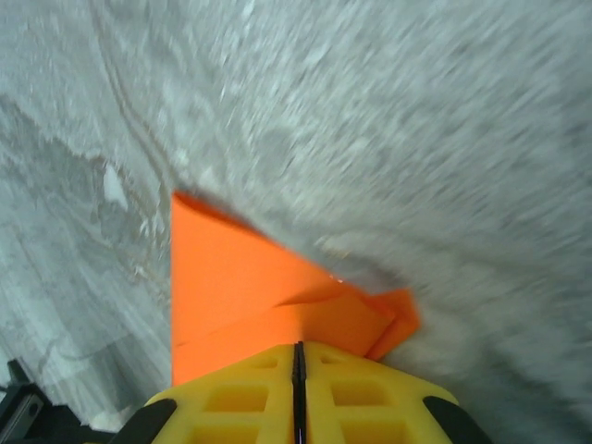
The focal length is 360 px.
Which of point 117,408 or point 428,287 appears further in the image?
point 117,408

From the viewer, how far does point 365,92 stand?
0.068m

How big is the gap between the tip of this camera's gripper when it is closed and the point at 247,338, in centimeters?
2.2

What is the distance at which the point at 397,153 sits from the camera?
67 millimetres

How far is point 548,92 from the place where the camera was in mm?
50

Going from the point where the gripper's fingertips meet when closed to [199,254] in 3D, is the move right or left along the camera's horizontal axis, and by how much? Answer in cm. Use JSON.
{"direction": "left", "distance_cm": 3.2}

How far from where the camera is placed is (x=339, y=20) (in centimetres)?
6.8

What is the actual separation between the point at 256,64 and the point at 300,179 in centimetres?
2.9

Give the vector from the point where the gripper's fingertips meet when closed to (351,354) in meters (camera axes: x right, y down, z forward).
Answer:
(0.011, -0.006, -0.012)

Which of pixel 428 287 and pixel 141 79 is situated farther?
pixel 141 79

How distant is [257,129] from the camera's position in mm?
89

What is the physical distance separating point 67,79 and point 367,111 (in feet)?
0.504

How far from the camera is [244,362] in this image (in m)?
0.079

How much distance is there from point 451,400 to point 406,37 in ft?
0.207

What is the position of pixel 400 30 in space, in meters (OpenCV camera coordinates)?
(0.018, -0.033, 0.061)

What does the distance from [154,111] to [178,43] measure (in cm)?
2.5

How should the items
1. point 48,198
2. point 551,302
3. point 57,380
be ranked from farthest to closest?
point 57,380, point 48,198, point 551,302

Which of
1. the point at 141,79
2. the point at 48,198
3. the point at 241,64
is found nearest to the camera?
the point at 241,64

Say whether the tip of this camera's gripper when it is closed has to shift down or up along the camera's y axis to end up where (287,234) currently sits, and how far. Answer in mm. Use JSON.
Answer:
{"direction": "up", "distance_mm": 32}

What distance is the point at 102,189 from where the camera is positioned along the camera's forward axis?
0.161 meters

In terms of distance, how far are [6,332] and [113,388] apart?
1.260ft

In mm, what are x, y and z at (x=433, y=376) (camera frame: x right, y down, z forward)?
(27, 31, 72)

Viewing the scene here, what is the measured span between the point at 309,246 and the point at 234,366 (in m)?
0.031

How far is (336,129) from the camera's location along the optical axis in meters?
0.074

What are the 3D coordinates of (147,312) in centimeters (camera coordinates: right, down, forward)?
(-6.6, 4.0, 15.9)

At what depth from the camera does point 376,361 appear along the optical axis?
81mm

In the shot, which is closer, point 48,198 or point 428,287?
point 428,287
